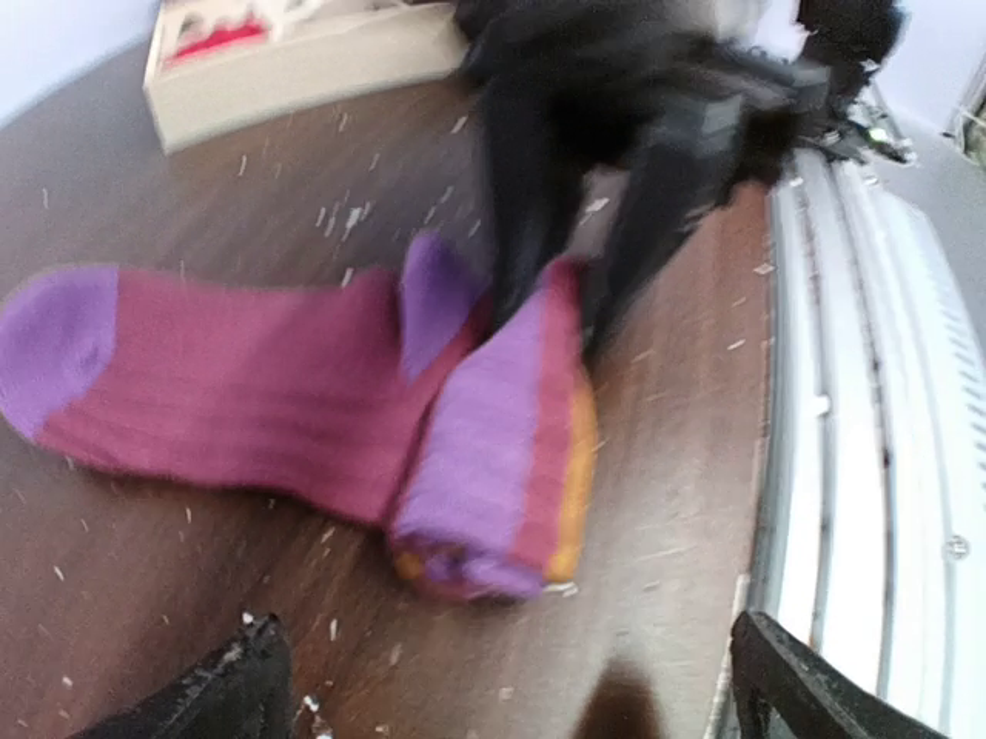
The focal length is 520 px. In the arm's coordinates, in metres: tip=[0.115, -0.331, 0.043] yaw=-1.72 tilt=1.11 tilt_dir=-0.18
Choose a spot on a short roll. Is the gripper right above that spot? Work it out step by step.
Short roll: at (493, 478)
Going straight down, the gripper lands at: (504, 667)
Error right in the picture ~ -0.005 m
Error up in the picture ~ 0.034 m
Picture right, in the arm's axes = (cos(yaw), sin(yaw)) = (cos(-1.72), sin(-1.72)) = (-0.149, -0.989)
Picture up, in the arm's axes = (-sin(yaw), cos(yaw)) = (0.989, -0.149)
Move = error right * picture right + error up * picture up = -0.005 * (-0.149, -0.989) + 0.034 * (0.989, -0.149) = (0.034, 0.000) m
Target = tip + move = (0.115, -0.331) + (0.034, 0.000) = (0.149, -0.331) m
Length of the move = sqrt(0.034**2 + 0.000**2) = 0.034 m
Lined up (within 0.02 m)? 0.034 >= 0.02, so no
